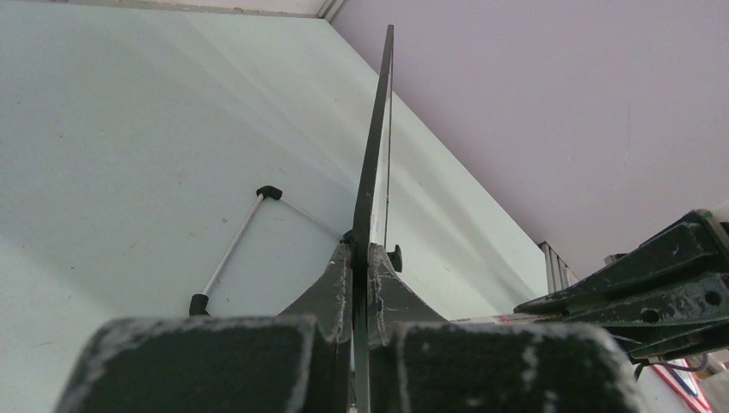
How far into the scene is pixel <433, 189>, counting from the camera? 0.630 m
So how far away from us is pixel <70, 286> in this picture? 0.212 m
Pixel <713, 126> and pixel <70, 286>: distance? 0.931 m
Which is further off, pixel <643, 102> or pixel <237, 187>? Pixel <643, 102>
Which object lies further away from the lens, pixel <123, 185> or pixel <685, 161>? Pixel <685, 161>
